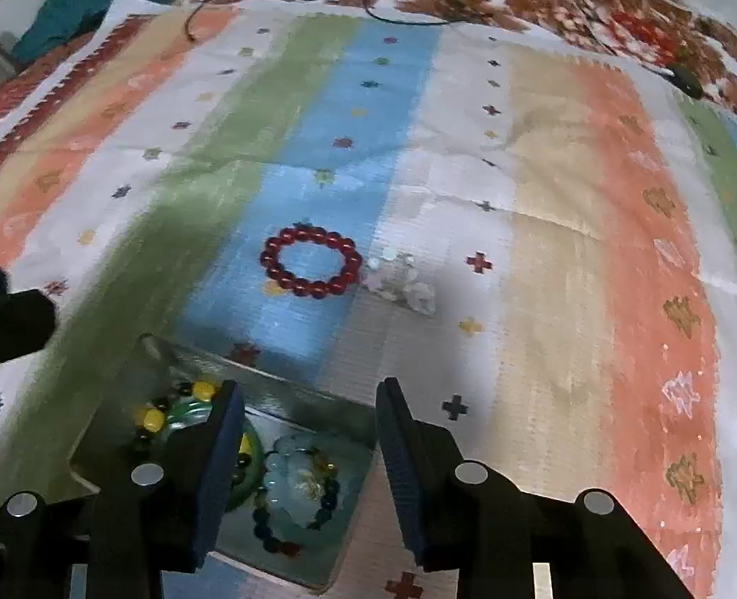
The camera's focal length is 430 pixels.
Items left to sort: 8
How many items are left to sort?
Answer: There are 8 items left to sort.
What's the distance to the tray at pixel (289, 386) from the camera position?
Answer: Approx. 210 mm
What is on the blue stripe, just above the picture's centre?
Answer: A red beaded bracelet
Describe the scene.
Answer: A striped, patterned cloth covers the surface, with a red beaded bracelet and a small clear and whitish item lying on it. Nearer the camera is a metal tray holding several bracelets, including beaded ones and a green ring-shaped one. Black gripper parts are visible along the bottom edge.
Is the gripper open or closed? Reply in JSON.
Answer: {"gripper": "open"}
